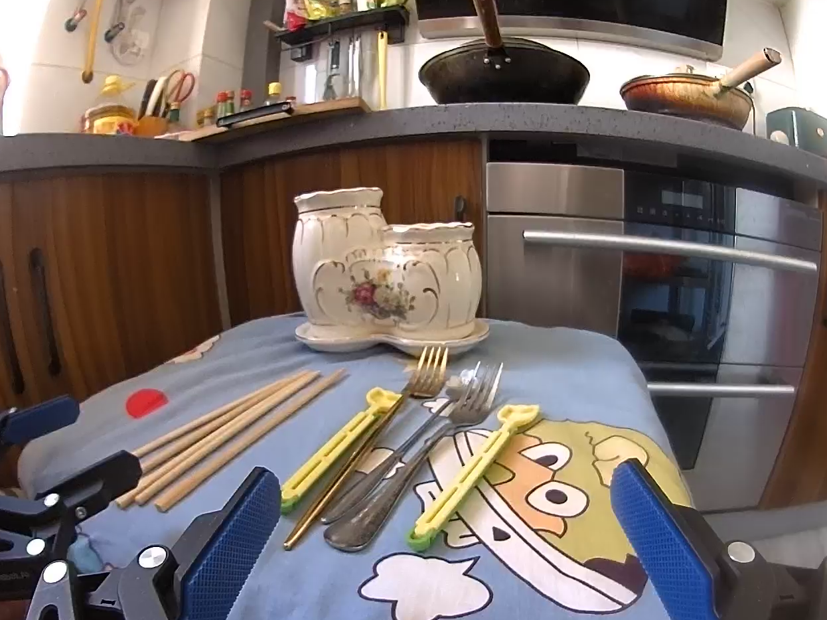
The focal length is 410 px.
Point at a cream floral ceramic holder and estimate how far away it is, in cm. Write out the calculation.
Position in the image: (366, 276)
Opposite edges: (292, 264), (480, 265)
Span in the image = sqrt((480 - 292)**2 + (265 - 264)**2) = 188 px
Real span ~ 16.6 cm
Distance from the camera = focal length * real span / span in the image = 410 * 16.6 / 188 = 36.2 cm
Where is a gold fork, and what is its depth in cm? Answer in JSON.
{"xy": [429, 375], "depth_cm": 31.6}
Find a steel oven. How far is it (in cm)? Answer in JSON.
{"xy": [702, 276], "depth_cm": 52.8}
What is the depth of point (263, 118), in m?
0.476
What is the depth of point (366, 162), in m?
0.559
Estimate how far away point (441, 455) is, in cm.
21.7
